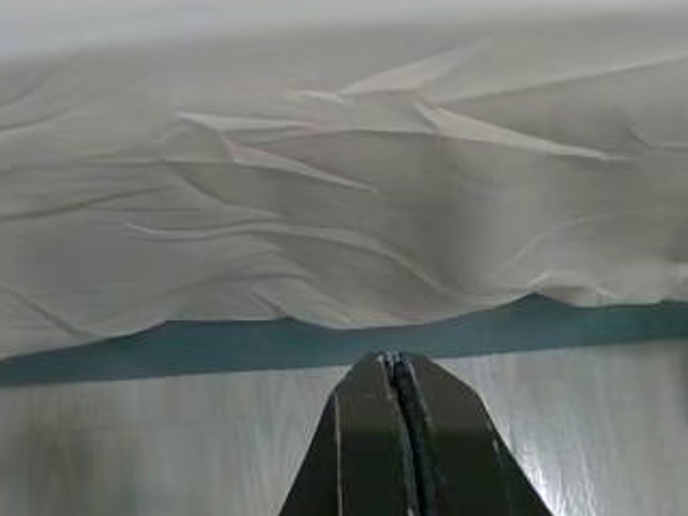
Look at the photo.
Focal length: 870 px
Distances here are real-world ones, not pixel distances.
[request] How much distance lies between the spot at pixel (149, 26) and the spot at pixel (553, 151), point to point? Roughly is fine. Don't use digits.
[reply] Fourteen centimetres.
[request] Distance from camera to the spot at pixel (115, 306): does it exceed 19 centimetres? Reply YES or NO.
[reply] YES.
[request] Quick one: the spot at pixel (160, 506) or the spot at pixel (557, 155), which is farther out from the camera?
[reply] The spot at pixel (160, 506).
